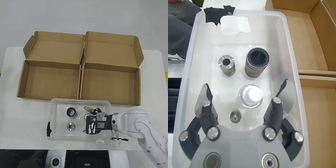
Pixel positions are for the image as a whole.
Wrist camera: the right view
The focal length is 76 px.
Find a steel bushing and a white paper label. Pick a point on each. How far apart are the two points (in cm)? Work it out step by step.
Steel bushing: pixel (226, 65), depth: about 18.6 cm
White paper label: pixel (234, 26), depth: about 19.0 cm
Difference across the image: about 10.2 cm
Depth difference = 19.0 - 18.6 = 0.4 cm
Distance = sqrt(difference across the image^2 + depth difference^2) = sqrt(10.2^2 + 0.4^2) = 10.2 cm
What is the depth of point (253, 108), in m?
0.20
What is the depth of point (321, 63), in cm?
24.3
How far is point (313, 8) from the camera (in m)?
0.28
